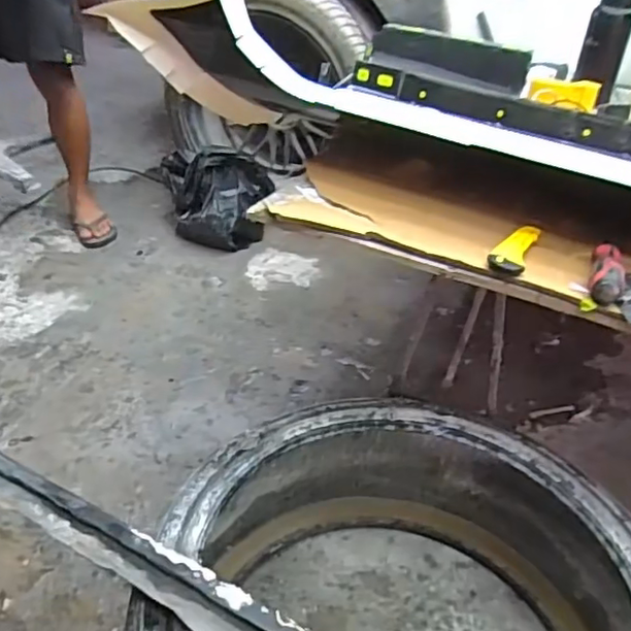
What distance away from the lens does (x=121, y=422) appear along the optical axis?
1193 millimetres

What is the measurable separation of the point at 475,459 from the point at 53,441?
2.474ft

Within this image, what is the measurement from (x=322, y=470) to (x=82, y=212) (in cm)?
115.7

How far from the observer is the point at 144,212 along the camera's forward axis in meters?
1.981

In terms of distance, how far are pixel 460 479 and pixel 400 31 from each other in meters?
0.920

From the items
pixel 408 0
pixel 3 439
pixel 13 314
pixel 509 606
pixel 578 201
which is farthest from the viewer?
pixel 408 0

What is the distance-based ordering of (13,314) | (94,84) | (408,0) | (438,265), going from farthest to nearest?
(94,84), (408,0), (13,314), (438,265)

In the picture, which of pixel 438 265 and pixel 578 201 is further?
pixel 578 201

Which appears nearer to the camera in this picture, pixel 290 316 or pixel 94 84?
pixel 290 316

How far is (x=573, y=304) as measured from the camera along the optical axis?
0.631 m

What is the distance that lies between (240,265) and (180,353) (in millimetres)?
427

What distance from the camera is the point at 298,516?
99.5 cm

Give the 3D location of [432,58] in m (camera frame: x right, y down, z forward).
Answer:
(0.245, -0.538, 1.298)

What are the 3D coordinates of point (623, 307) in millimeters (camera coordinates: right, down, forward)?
(307, -8, 619)

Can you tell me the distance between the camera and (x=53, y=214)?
189.5 cm

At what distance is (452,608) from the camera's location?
92.6 cm

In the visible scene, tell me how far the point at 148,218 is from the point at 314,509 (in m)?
1.246

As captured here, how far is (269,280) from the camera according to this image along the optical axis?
167.4cm

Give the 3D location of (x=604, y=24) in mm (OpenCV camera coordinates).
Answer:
(590, -594, 1266)

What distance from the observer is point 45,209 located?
1.913m

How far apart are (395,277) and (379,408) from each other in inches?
33.07

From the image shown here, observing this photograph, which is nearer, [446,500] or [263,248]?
[446,500]

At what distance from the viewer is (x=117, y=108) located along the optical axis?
2.467m
